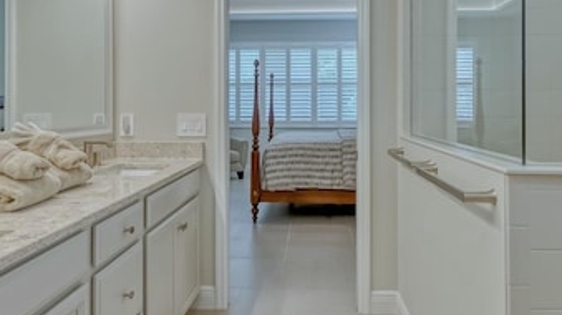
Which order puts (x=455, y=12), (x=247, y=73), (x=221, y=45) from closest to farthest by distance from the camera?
(x=455, y=12) < (x=221, y=45) < (x=247, y=73)

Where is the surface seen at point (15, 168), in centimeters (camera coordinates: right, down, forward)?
(-75, 2, 131)

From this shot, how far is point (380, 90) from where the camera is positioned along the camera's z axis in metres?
2.43

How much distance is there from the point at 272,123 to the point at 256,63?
1040mm

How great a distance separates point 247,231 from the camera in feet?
13.7

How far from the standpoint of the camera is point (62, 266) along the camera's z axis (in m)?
1.18

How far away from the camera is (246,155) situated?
7.05 meters

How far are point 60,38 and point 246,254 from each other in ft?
6.78

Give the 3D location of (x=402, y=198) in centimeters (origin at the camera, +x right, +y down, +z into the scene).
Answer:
(62, 20, 238)

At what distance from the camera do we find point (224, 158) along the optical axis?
254 cm

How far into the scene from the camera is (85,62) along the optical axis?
7.44 ft

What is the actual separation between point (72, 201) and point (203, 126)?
1117mm

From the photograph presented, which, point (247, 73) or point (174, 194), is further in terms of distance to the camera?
point (247, 73)

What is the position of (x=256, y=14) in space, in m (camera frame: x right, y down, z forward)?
(-0.39, -2.27, 6.98)

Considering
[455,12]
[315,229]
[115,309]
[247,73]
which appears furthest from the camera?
[247,73]

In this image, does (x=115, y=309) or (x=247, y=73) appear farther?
(x=247, y=73)

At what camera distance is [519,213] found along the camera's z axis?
3.74 feet

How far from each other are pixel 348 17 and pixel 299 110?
1690 millimetres

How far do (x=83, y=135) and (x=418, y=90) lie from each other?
1.68 m

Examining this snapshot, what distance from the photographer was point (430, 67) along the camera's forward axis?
2213mm

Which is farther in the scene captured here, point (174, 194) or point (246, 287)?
point (246, 287)

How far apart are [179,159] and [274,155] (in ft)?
6.89

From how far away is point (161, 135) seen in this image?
2.54 m
